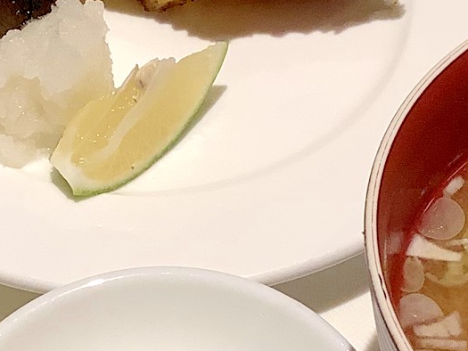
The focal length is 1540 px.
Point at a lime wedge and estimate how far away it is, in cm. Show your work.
Position in the image: (135, 123)
Endpoints: (65, 181), (225, 47)
Size in the image = √((225 − 65)² + (181 − 47)²) = 209 px
Actual size ≈ 5.4 cm
Distance = focal length × actual size / size in the image = 1540 × 5.4 / 209 = 39.8 cm
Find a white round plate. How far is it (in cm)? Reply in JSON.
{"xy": [277, 49], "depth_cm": 42.0}
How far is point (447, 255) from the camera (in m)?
0.323
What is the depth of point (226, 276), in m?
0.354
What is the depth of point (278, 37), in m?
0.423
